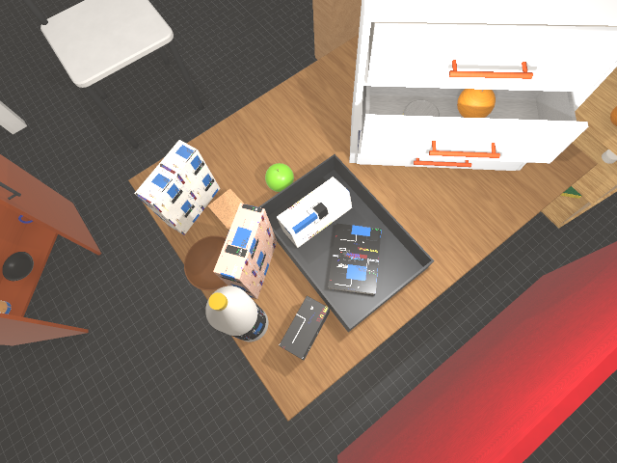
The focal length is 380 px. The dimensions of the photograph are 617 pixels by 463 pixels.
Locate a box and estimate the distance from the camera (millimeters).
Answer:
(179, 187), 917 millimeters

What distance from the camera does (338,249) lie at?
0.98 metres

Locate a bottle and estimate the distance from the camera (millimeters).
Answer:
[236, 313], 704 millimeters

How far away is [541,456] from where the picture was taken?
53.72 inches

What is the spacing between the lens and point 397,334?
1.54 m

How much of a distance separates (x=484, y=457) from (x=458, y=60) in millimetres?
674

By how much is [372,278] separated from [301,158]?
0.41 metres

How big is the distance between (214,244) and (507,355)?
2.630ft

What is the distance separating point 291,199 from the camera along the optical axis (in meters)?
1.07

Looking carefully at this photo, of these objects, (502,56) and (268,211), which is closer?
(502,56)

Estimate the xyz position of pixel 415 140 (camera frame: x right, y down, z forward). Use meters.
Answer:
(0.235, -0.200, 0.837)

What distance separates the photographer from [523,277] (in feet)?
5.22

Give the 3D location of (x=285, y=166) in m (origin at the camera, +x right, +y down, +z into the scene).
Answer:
(-0.061, -0.176, 1.035)

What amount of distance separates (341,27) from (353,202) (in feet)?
3.75

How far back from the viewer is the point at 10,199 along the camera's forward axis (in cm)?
123.8

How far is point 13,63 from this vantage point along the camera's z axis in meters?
2.15

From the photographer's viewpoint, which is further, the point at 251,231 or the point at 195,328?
the point at 195,328

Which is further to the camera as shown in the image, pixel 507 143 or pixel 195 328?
pixel 195 328

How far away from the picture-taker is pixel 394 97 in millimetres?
964

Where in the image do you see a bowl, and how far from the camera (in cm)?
[204, 263], 101.2 cm
